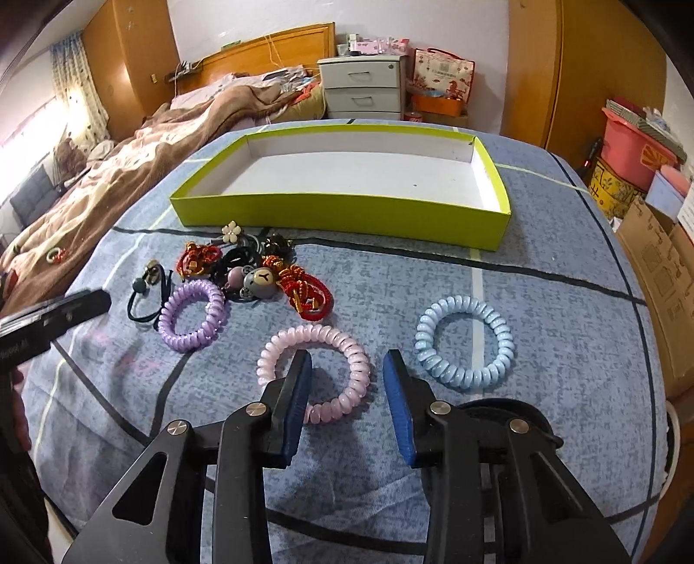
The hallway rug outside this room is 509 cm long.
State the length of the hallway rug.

509 cm

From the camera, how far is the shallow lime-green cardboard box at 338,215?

6.8 in

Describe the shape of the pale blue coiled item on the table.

It is a round ring with an open centre.

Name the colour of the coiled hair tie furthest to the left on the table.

It is purple.

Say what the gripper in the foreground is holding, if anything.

Nothing; its jaws are open and empty.

